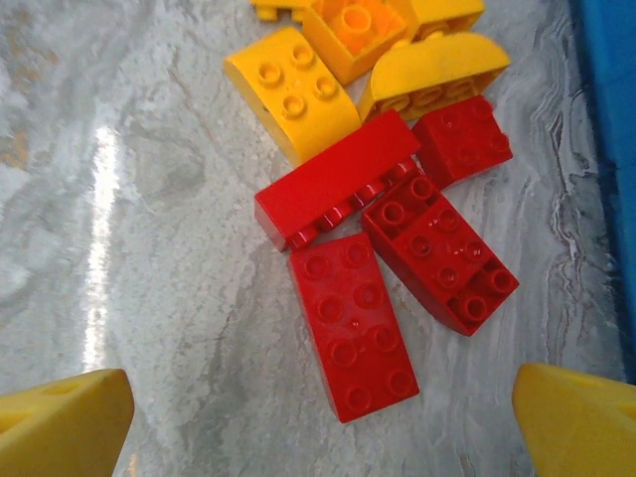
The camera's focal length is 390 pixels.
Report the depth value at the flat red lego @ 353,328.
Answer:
Approx. 143 millimetres
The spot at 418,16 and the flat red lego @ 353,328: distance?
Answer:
Approx. 128 millimetres
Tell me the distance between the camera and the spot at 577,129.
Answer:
Approx. 198 millimetres
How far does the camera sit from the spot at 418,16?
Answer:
Approx. 158 millimetres
